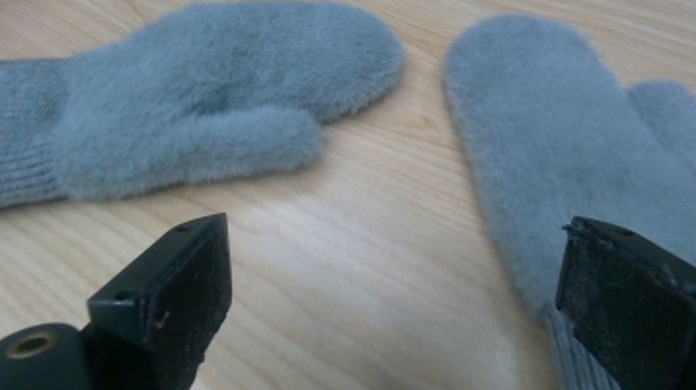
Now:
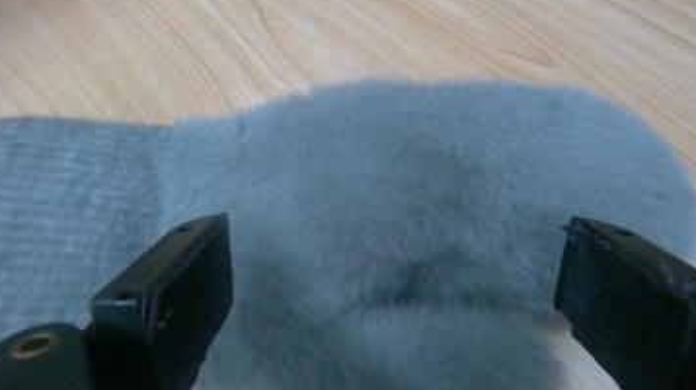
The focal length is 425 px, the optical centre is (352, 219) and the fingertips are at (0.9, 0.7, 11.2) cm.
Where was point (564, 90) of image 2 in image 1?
[313, 0]
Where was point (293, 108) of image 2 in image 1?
[146, 29]
